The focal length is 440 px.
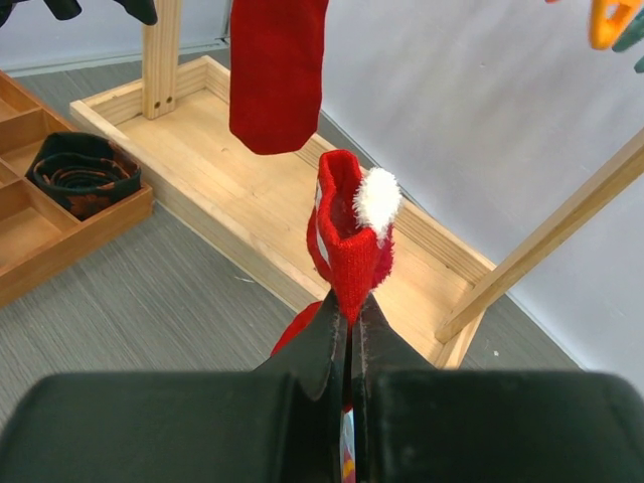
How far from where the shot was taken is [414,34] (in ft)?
2.106

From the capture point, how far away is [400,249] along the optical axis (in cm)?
64.8

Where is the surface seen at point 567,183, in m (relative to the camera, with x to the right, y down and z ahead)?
(0.332, -0.079, 0.563)

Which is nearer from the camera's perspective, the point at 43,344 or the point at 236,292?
the point at 43,344

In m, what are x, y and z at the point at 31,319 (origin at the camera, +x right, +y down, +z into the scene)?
(-0.283, 0.077, 0.446)

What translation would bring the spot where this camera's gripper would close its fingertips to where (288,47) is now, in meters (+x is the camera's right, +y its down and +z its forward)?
(-0.035, -0.173, 0.200)

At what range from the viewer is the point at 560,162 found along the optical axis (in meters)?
0.559

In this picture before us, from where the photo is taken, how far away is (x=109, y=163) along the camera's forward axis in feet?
1.688

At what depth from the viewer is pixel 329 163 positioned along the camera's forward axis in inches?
5.75

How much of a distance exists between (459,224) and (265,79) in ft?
1.495

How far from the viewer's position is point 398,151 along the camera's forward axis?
742 mm

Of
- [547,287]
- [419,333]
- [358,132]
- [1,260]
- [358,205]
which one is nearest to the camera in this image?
[358,205]

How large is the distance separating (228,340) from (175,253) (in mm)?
129

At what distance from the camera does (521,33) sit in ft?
1.754

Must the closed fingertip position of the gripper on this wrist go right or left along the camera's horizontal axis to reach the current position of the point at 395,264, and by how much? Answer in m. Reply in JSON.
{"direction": "right", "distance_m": 0.099}

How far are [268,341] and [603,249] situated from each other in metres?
0.458

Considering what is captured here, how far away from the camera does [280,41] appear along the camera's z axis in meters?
0.344

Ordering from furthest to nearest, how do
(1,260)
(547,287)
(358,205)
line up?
(547,287) > (1,260) > (358,205)

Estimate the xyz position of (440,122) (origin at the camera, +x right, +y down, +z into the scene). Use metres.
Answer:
(0.185, -0.185, 0.665)

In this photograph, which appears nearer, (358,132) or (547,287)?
(547,287)

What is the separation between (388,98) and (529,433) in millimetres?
737

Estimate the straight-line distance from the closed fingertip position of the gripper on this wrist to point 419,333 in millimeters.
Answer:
445

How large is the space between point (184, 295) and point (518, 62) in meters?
0.510

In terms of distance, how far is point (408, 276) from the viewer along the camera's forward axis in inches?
24.41

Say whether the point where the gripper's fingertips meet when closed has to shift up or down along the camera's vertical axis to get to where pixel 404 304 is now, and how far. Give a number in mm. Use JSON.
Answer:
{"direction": "down", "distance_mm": 66}

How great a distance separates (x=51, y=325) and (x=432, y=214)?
560 millimetres

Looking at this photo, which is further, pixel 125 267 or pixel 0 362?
pixel 125 267
